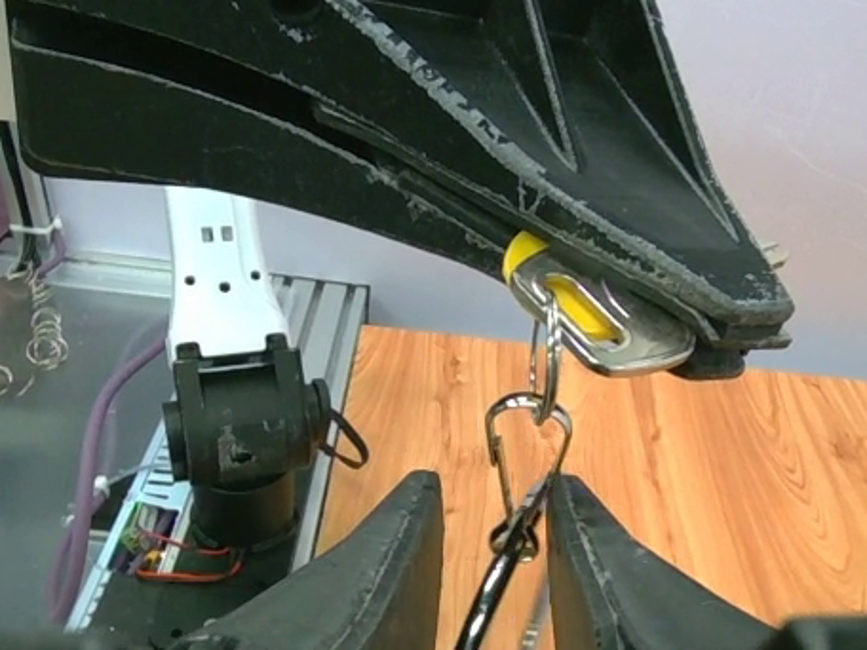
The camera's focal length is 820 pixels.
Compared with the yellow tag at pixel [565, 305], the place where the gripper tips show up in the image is lower.
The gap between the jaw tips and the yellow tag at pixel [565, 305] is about 48mm.
